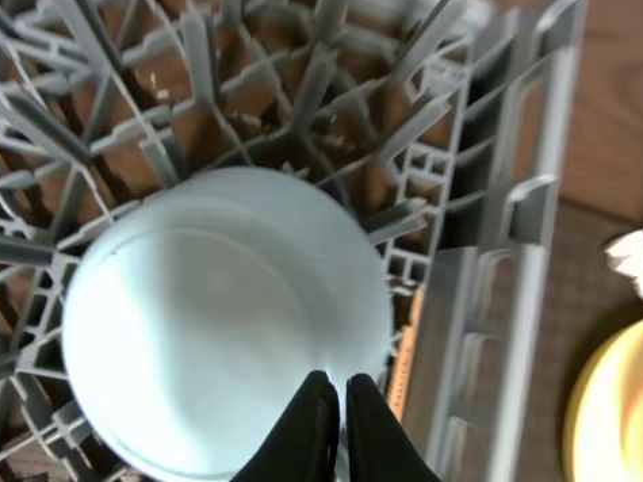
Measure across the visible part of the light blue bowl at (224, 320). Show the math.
True span ~ 10.5 cm
Opposite edges: (74, 390), (376, 254)
Span in pixels = sqrt((376 - 74)**2 + (390 - 254)**2) = 331 px
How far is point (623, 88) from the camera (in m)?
0.338
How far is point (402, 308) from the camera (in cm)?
25.6
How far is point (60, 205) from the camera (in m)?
0.220
